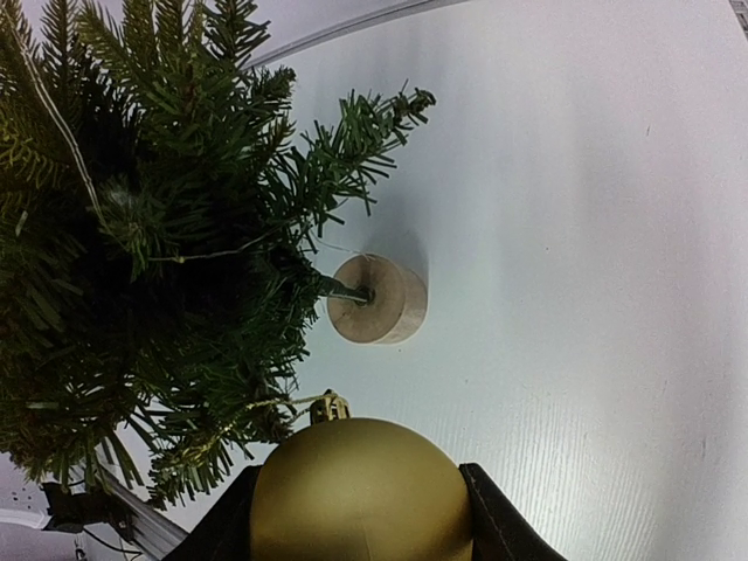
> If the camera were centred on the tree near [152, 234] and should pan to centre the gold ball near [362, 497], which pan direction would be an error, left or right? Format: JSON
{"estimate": "left"}
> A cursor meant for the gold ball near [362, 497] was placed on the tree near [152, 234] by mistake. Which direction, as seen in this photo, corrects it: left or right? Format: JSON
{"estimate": "right"}
